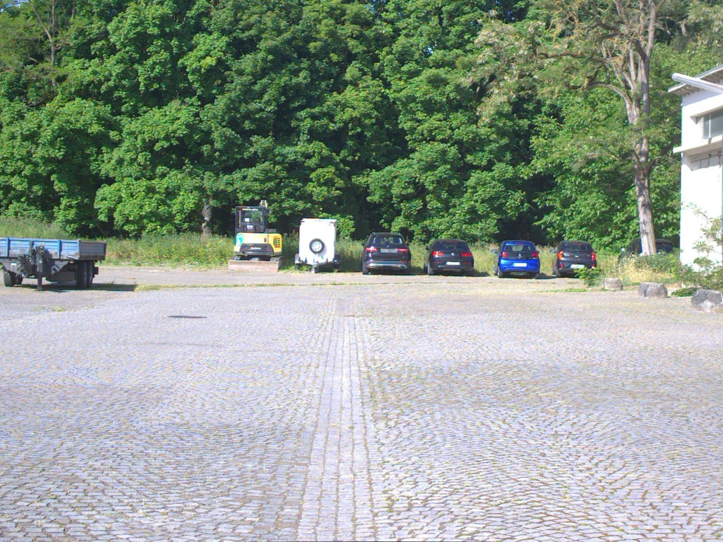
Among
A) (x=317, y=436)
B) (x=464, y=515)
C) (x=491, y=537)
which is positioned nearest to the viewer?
(x=491, y=537)

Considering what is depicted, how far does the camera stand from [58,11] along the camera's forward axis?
7686 centimetres

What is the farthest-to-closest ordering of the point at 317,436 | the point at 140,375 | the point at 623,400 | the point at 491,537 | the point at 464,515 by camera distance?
the point at 140,375
the point at 623,400
the point at 317,436
the point at 464,515
the point at 491,537

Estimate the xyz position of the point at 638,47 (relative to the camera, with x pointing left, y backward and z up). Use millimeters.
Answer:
(-7595, -42432, 6101)

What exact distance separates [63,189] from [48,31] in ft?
35.6

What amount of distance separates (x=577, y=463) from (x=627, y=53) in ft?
133

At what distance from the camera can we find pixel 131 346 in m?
20.5

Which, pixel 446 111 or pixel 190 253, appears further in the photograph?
pixel 446 111

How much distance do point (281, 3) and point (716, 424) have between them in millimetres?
62502

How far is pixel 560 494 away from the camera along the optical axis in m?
9.18

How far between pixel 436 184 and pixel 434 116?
8187 millimetres

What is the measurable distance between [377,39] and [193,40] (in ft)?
30.9

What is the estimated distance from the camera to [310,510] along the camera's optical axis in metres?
8.92

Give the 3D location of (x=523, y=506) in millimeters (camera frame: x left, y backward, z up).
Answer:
(-923, -8840, -1334)

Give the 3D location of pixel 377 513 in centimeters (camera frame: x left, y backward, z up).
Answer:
(-9, -886, -138)

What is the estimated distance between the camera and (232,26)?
7222 cm

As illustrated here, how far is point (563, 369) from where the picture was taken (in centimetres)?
1743

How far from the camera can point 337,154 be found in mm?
72032

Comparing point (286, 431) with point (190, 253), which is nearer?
point (286, 431)

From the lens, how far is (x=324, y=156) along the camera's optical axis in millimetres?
72305

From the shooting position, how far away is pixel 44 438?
446 inches

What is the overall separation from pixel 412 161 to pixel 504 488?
212 ft

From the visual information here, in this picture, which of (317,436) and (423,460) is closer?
(423,460)
